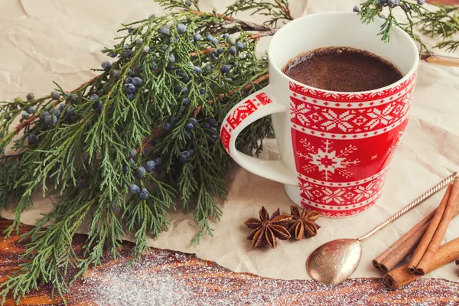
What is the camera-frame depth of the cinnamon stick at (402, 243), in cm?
60.5
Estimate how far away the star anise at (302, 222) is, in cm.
62.0
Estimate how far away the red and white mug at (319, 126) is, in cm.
59.6
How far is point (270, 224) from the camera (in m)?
0.619
